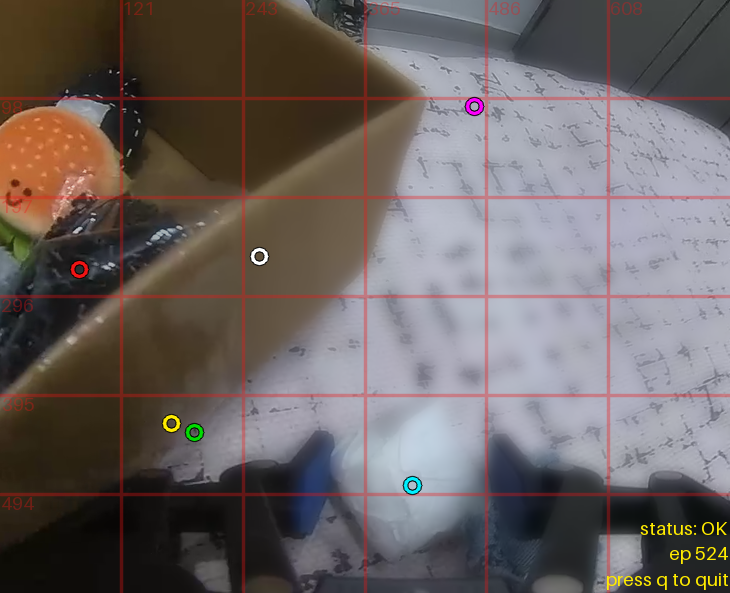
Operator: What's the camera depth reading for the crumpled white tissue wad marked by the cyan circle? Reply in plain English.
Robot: 5.2 inches.
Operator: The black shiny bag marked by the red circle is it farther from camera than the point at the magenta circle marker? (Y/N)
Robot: N.
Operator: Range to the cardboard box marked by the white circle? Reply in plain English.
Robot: It's roughly 3.7 inches from the lens.
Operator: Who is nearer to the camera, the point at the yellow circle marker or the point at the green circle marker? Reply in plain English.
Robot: the point at the yellow circle marker
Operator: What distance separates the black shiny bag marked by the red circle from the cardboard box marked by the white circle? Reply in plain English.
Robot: It's about 1.5 inches.
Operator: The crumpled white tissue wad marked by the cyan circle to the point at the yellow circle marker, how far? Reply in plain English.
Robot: Estimated: 2.7 inches.
